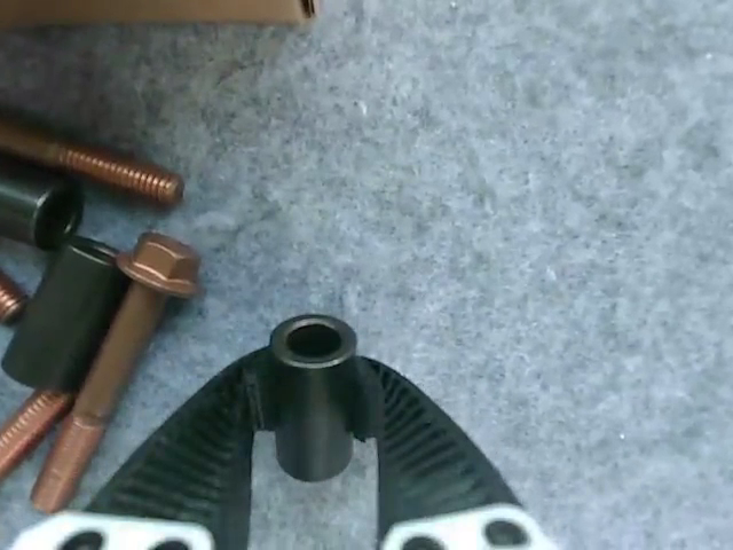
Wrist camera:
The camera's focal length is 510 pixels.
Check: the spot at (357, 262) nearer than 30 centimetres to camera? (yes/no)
yes

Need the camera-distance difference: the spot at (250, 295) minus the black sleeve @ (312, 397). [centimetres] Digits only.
2.9

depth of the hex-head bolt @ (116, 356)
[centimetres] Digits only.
12.2

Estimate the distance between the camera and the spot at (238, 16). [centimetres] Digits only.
12.1

